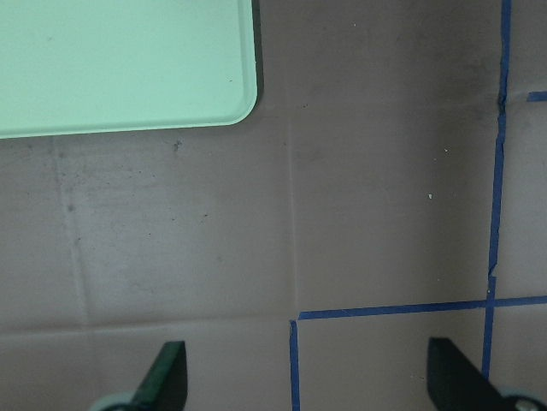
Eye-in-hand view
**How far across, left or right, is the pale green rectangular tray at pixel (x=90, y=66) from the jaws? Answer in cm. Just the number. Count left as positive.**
20.5

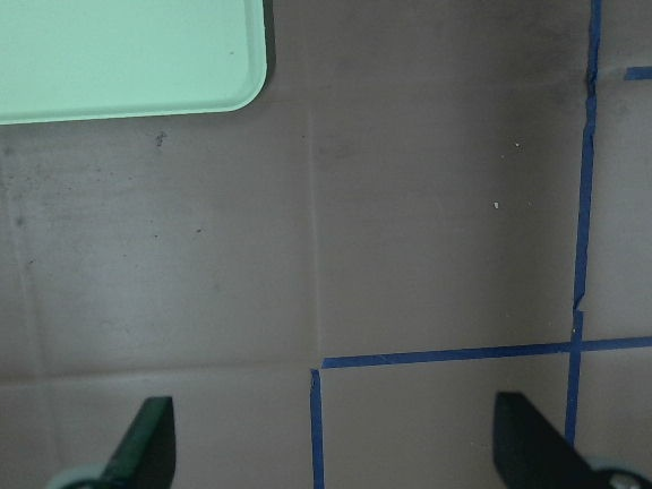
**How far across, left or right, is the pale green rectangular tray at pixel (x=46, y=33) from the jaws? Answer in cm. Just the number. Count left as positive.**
20.5

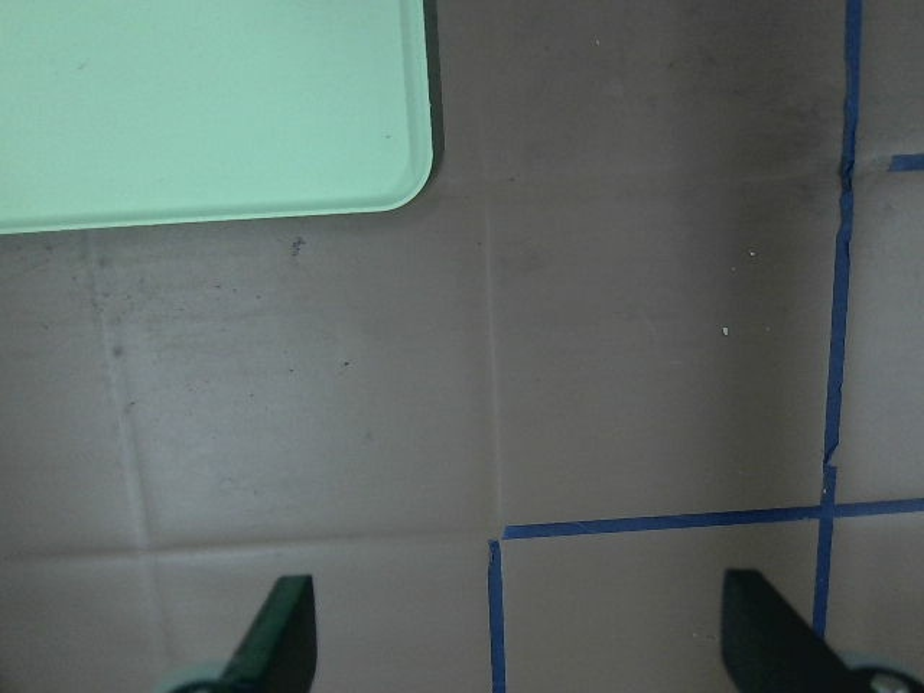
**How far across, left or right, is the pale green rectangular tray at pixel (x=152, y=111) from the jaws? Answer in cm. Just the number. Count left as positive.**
20.5

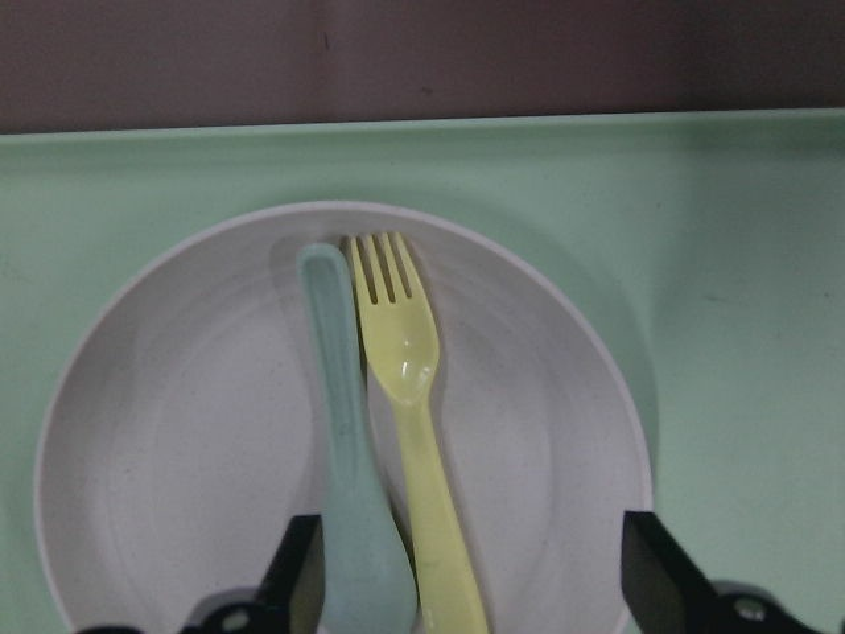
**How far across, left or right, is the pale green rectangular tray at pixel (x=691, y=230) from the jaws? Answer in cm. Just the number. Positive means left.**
-8.2

